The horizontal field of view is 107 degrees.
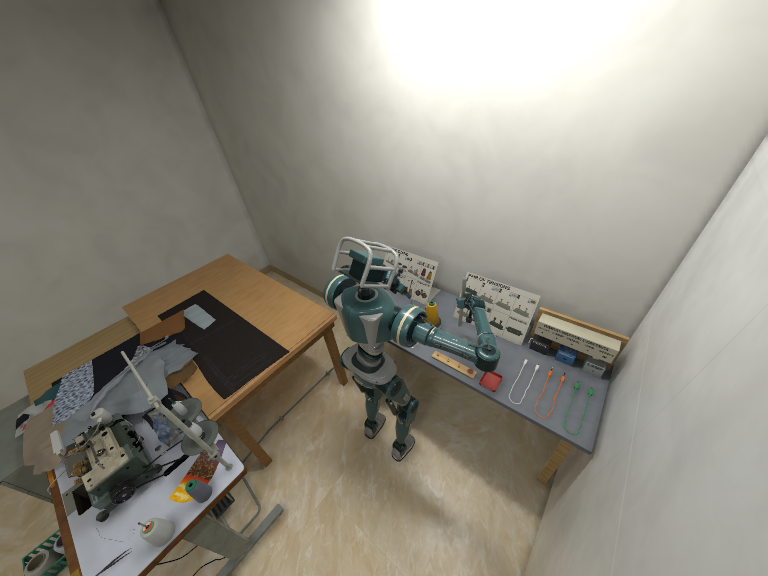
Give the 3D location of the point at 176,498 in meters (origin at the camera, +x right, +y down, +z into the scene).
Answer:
(-0.898, 0.911, 1.244)

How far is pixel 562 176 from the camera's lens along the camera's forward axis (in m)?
1.226

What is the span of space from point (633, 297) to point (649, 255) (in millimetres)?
220

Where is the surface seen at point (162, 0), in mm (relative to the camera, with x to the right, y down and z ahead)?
(-1752, -2274, 2274)

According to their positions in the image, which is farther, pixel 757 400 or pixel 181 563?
pixel 181 563

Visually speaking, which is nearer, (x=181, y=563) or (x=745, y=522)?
(x=745, y=522)

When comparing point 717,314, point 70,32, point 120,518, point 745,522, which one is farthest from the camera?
point 70,32

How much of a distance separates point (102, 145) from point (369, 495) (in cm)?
333.9

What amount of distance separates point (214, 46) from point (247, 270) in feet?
5.634

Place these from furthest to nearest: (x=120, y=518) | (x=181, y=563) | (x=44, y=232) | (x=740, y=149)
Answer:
(x=44, y=232), (x=181, y=563), (x=120, y=518), (x=740, y=149)

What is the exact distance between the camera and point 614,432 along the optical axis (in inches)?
41.37

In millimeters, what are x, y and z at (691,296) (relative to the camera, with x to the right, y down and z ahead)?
(946, 26, 885)

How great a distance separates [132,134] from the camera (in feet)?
8.012

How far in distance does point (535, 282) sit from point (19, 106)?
139.92 inches

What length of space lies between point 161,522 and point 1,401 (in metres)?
2.625

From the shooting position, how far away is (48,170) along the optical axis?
2.156 metres

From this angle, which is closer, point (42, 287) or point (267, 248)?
point (42, 287)

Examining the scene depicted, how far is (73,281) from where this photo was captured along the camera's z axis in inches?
97.04

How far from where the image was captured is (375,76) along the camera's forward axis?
4.947 feet

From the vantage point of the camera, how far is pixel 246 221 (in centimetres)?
346.2

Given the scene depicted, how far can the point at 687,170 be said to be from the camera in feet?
3.237

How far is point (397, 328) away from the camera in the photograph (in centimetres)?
115.7

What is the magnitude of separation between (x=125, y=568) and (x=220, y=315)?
52.92 inches
